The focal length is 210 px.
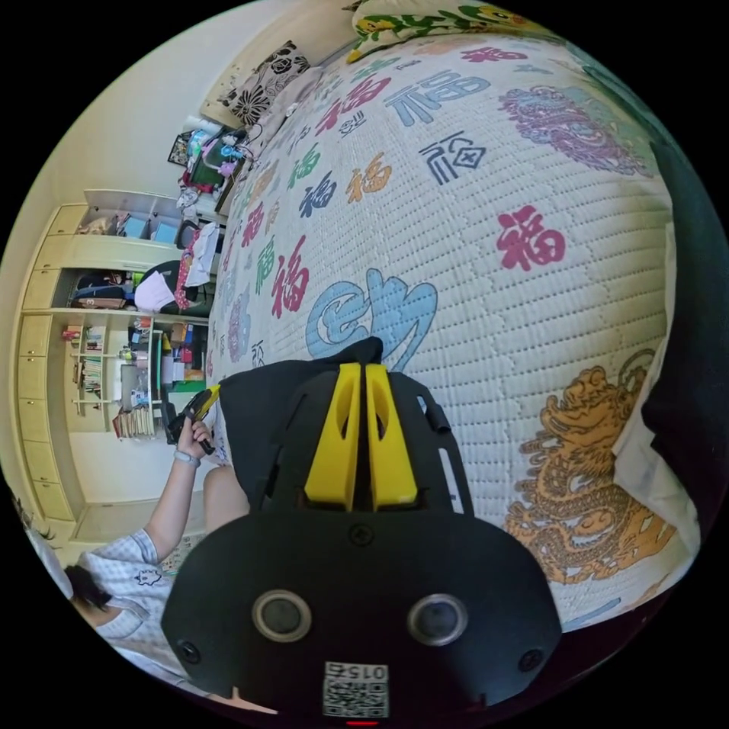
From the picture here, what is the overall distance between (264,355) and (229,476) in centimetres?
49.0

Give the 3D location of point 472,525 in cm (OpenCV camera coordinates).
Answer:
(2.9, 4.3, 4.3)

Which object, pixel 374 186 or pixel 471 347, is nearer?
pixel 471 347

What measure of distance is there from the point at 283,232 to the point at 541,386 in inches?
16.13

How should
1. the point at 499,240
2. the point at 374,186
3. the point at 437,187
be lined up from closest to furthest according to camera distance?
the point at 499,240 < the point at 437,187 < the point at 374,186

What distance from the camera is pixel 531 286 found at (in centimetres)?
10.4

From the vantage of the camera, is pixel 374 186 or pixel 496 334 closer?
pixel 496 334

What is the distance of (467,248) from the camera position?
0.131 m

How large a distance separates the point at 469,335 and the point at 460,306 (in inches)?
0.84

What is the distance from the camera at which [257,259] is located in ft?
1.339

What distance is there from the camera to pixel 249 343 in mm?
394

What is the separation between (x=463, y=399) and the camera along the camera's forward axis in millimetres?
134

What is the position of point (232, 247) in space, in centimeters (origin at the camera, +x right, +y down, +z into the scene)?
(-47.2, -42.1, 61.7)

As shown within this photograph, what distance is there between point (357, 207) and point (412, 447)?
0.805 feet

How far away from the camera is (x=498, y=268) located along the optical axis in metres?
0.118

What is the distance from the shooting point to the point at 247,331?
40.7 cm

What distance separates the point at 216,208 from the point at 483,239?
2.172 meters

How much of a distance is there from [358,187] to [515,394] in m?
0.264

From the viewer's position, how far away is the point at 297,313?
0.268m

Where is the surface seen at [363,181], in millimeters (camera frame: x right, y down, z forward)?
(-1, -214, 198)

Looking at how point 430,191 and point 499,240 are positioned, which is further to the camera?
point 430,191

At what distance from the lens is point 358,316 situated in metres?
0.198

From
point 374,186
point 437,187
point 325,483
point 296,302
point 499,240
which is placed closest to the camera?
point 325,483
